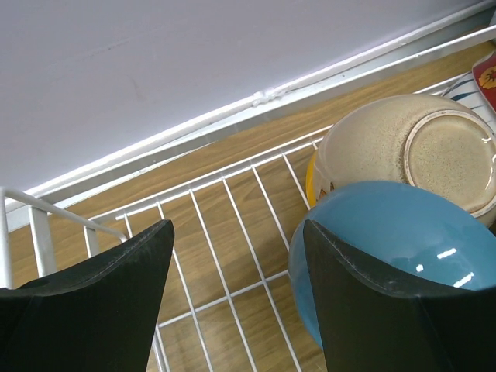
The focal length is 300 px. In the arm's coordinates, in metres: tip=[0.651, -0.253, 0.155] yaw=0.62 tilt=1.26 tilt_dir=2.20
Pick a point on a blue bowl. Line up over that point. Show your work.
Blue bowl: at (407, 226)
Where the gripper would land: (244, 264)
Gap right in the image ≈ 0.074 m
Gap up in the image ≈ -0.005 m, after correcting for the viewing angle (in raw pixels, the point is above the landing spot)
Image right, in the arm's axes = (cos(yaw), sin(yaw)) = (cos(0.62), sin(0.62)) = (0.814, 0.581)
Image up, in the arm's axes = (-sin(yaw), cos(yaw)) = (-0.581, 0.814)
Move = gap right · image right + gap up · image up = 0.074 · (0.814, 0.581) + (-0.005) · (-0.581, 0.814) = (0.063, 0.039) m
Target = tip + move = (0.651, -0.253) + (0.063, 0.039) = (0.714, -0.214) m
Distance to move = √(0.063² + 0.039²) = 0.074 m
Lined up already (within 0.02 m)? 0.074 ≥ 0.02, so no
